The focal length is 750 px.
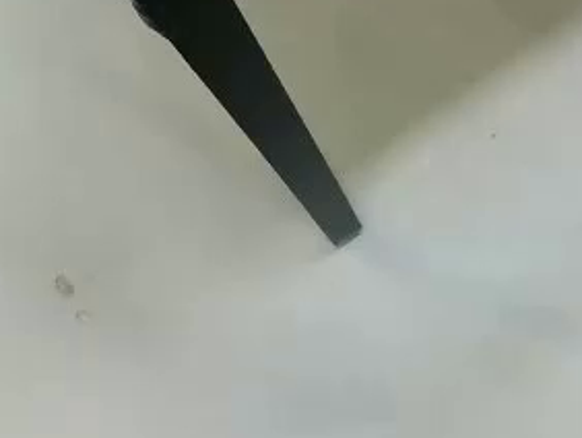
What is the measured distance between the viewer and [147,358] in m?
0.246

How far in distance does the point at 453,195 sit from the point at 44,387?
6.13 inches

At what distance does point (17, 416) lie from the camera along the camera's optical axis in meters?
0.251

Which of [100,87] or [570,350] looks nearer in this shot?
[570,350]

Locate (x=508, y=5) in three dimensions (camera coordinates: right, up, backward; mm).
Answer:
(75, 77, -249)

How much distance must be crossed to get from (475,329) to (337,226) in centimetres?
5.4

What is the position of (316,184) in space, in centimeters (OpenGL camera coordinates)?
(0.7, 0.9, -19.4)

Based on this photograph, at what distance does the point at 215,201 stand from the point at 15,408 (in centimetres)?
10.4

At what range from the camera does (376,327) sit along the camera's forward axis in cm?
23.4

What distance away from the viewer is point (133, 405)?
244mm

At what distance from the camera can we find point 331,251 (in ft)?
0.794

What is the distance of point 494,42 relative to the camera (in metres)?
0.247

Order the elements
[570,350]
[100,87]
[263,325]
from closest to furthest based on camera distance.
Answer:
1. [570,350]
2. [263,325]
3. [100,87]

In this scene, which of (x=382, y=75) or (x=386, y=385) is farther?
(x=382, y=75)

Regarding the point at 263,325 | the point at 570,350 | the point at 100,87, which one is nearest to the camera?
the point at 570,350

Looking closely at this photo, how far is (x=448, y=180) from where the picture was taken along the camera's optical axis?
0.786ft

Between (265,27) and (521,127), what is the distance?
9.7cm

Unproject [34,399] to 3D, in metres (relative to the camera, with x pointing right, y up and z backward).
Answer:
(-0.093, -0.062, -0.251)

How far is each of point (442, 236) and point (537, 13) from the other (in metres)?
0.087

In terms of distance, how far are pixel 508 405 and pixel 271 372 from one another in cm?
7.6

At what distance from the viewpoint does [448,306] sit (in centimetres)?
23.1

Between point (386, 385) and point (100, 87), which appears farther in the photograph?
point (100, 87)

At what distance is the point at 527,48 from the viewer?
0.802 feet
